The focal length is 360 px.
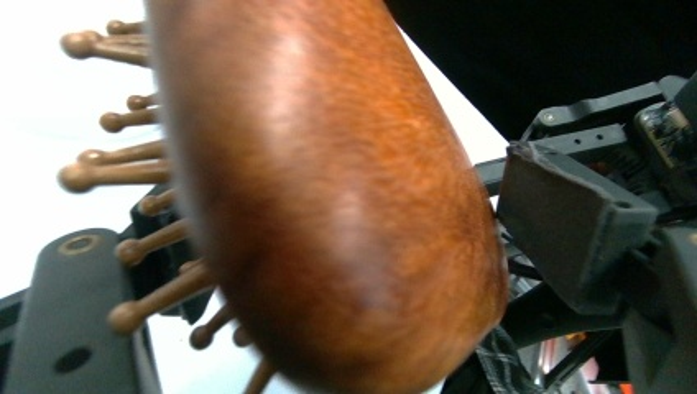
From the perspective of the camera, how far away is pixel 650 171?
0.530 ft

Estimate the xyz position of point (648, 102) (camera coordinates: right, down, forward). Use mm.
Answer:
(141, -45, 167)

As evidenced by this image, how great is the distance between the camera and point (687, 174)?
151mm

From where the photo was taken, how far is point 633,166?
0.554 ft

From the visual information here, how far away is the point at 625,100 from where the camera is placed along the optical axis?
0.546 feet

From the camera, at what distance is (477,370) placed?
0.324m

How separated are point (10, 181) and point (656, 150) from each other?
31.1 cm

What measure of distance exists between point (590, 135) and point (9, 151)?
294mm

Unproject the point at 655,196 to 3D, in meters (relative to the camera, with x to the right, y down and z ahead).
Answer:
(0.135, -0.001, 0.156)

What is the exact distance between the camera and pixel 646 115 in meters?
0.162

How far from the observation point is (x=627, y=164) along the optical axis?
0.560 ft

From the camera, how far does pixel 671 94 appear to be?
16.6 cm

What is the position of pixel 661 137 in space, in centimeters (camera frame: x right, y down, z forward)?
(13.9, -2.7, 15.8)

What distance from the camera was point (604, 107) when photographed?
16.7 cm
